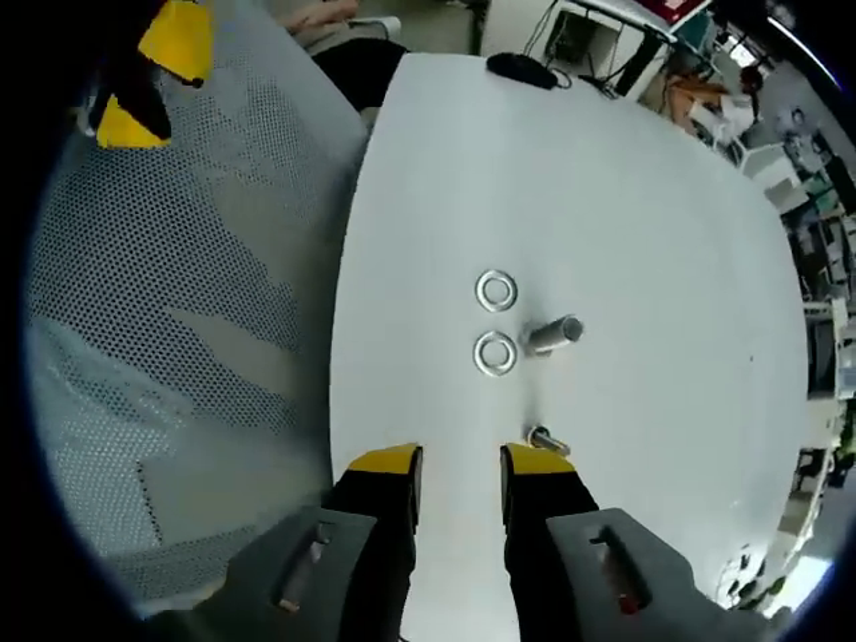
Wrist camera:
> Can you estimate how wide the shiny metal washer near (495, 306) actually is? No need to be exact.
about 36 mm
